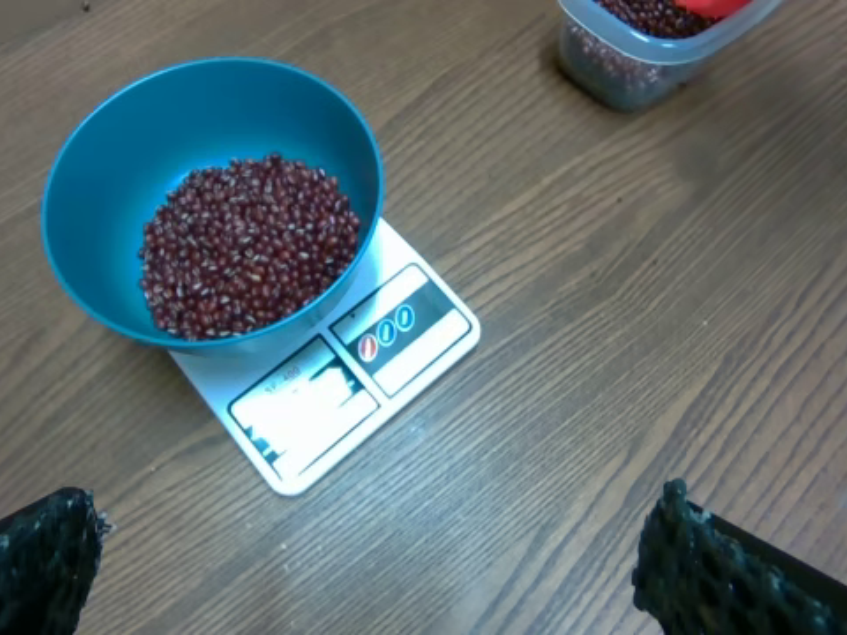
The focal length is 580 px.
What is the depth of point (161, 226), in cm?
33.6
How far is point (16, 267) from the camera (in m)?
0.382
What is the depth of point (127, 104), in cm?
31.3
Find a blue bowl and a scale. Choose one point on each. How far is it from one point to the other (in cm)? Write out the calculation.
Blue bowl: at (221, 108), depth ≈ 34.2 cm
Scale: at (302, 399), depth ≈ 32.3 cm
Difference across the image ≈ 17.9 cm
Depth difference = 34.2 − 32.3 = 1.9 cm
Total distance = √(difference across the image² + depth difference²) = √(17.9² + 1.9²) = 18.0 cm
